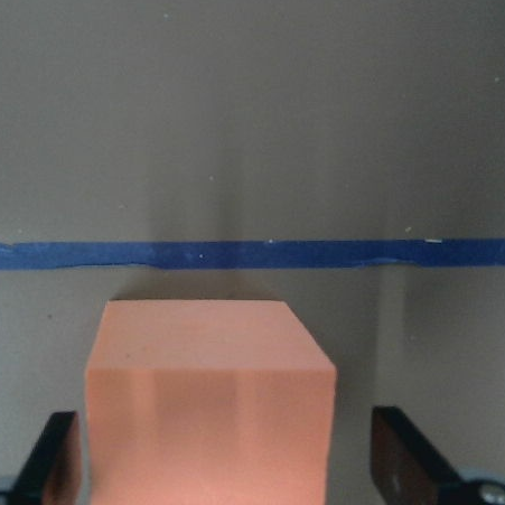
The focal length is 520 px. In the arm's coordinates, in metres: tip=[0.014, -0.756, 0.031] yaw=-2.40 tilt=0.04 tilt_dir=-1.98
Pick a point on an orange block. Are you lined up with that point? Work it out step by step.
Orange block: pixel (209, 392)
Where the gripper would land: (222, 425)
Gap right in the image: about -0.006 m
Gap up in the image: about 0.023 m
Image right, in the arm's axes = (cos(yaw), sin(yaw)) = (cos(-2.40), sin(-2.40)) = (-0.737, -0.675)
Image up, in the arm's axes = (-sin(yaw), cos(yaw)) = (0.675, -0.737)
Move = gap right * image right + gap up * image up = -0.006 * (-0.737, -0.675) + 0.023 * (0.675, -0.737) = (0.020, -0.013) m
Goal = tip + move = (0.014, -0.756) + (0.020, -0.013) = (0.034, -0.769) m
Length of the move = sqrt(0.020^2 + (-0.013)^2) = 0.024 m
Lined up (within 0.02 m)? 0.024 >= 0.02, so no
